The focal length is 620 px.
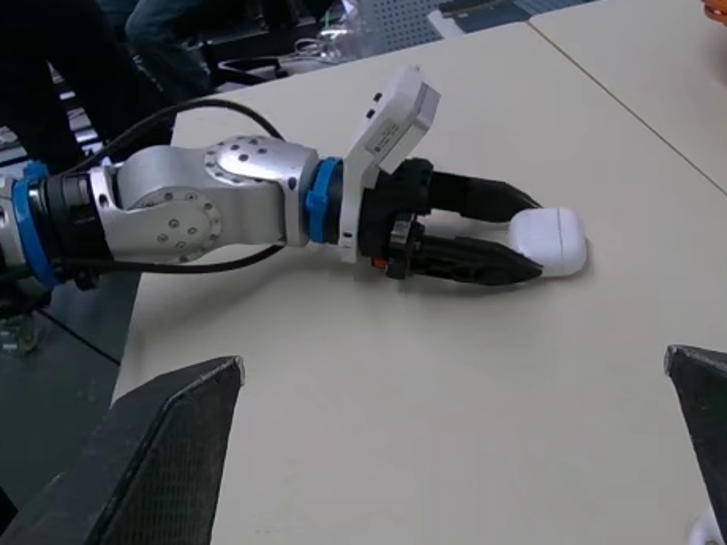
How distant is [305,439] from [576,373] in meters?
0.135

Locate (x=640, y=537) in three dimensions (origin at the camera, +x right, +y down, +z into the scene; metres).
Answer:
(0.106, 0.102, 0.223)

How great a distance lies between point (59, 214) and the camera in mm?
341

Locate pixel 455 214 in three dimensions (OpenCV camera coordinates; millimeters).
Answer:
(61, -38, 406)

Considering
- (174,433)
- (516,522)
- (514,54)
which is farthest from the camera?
(514,54)

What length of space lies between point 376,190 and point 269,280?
100 millimetres

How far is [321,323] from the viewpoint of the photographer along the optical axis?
14.10 inches

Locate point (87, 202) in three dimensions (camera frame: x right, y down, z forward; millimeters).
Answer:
(-147, -37, 344)

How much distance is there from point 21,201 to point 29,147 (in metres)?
1.099

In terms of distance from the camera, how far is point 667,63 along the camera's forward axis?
0.513 m

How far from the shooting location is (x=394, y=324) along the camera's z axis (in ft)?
1.129

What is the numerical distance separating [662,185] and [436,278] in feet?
0.533

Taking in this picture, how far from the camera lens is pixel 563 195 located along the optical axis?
0.402 meters

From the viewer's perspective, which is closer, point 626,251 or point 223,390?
point 223,390

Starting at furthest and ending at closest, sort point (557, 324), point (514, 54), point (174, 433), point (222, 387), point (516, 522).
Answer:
1. point (514, 54)
2. point (557, 324)
3. point (516, 522)
4. point (222, 387)
5. point (174, 433)

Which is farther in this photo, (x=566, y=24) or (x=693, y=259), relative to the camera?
(x=566, y=24)

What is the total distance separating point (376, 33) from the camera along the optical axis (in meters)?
1.437

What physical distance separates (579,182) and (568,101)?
0.122 m

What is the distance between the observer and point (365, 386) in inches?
12.38

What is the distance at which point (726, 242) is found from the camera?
33.6 centimetres

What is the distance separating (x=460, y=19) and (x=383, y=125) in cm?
91.1

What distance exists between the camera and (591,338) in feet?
1.000
